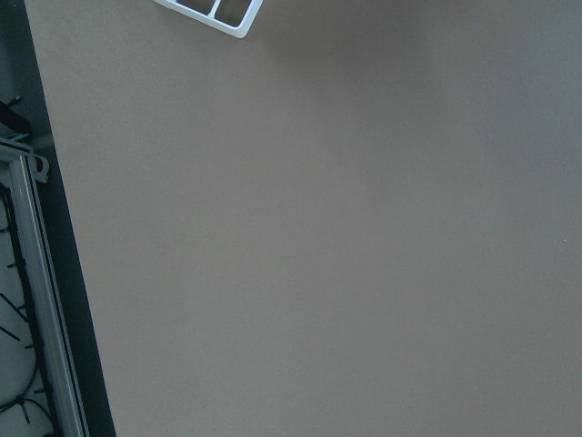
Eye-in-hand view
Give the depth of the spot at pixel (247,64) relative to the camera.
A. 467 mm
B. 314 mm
B
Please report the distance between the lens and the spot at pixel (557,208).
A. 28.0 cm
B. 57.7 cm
A
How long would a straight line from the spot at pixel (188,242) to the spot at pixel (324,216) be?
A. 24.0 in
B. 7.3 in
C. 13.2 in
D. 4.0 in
D
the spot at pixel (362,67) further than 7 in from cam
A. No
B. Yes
B
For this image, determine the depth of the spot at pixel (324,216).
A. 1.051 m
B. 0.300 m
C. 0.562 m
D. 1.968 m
B
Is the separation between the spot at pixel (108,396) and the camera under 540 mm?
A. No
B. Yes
B
